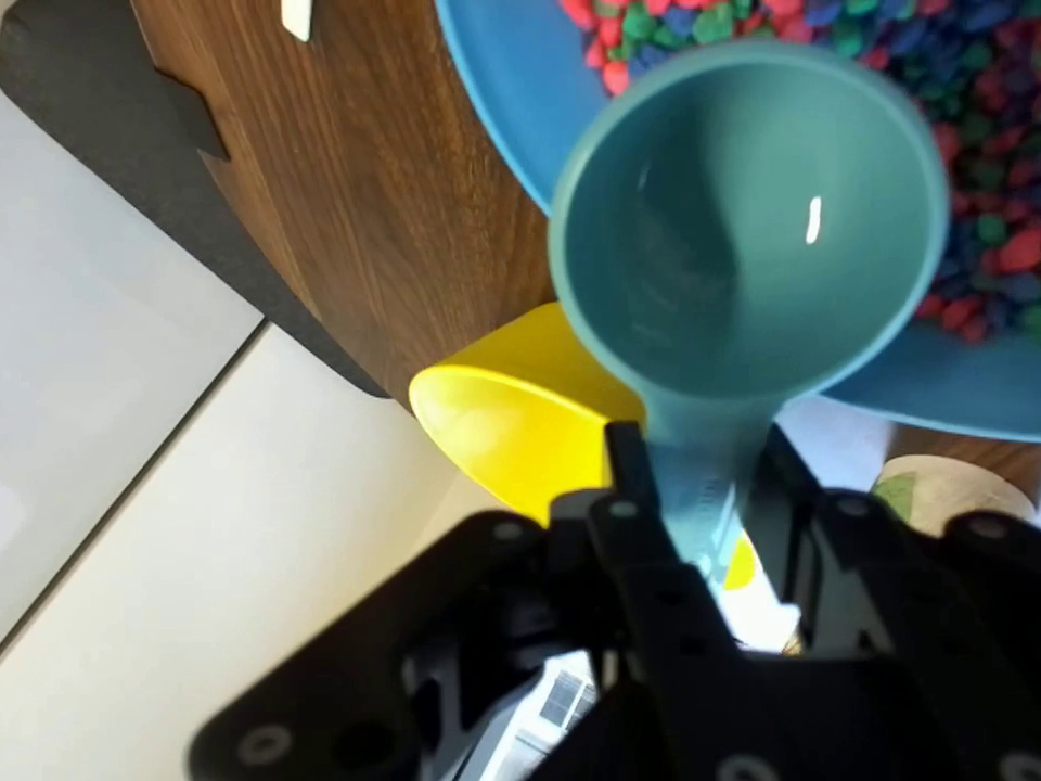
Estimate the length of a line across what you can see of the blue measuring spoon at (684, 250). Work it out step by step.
Actual span: about 5.9 cm
Edge pixels: (567, 165), (853, 372)
Apparent span = sqrt((853 - 567)^2 + (372 - 165)^2) = 353 px
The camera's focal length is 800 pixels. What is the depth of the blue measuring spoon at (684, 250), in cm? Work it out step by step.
Depth = focal length * actual span / apparent span = 800 * 5.9 / 353 = 13.4 cm
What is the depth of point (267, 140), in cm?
38.4
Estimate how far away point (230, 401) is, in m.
1.812
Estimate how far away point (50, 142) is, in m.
1.534
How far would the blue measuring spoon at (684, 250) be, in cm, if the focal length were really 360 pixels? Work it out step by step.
Depth = focal length * actual span / apparent span = 360 * 5.9 / 353 = 6.0 cm
